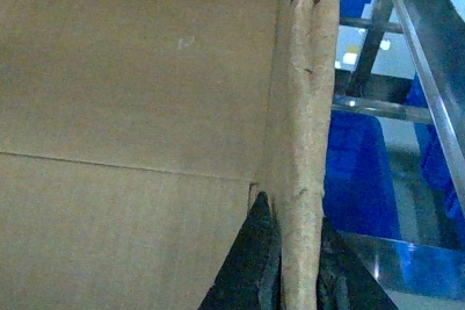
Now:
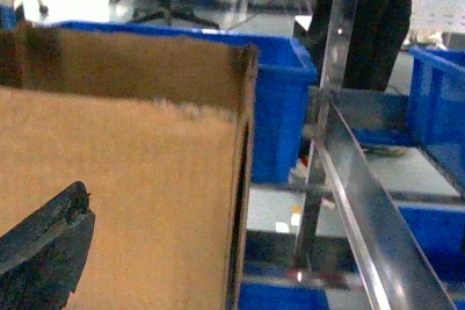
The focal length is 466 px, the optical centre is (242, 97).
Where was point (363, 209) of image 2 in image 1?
[436, 44]
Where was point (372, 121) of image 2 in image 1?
out of view
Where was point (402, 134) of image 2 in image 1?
out of view
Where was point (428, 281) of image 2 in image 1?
out of view
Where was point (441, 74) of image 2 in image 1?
out of view
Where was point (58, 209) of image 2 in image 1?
on the gripper
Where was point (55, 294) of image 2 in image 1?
on the gripper
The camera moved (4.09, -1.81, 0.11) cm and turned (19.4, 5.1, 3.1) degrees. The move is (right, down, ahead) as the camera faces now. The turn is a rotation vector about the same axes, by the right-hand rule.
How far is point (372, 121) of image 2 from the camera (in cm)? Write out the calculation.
Match in image 1: out of view, so can't triangulate
Depth by eye ≈ 96.4 cm
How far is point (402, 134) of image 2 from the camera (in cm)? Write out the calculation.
Match in image 1: out of view, so can't triangulate
Depth by eye ≈ 94.6 cm
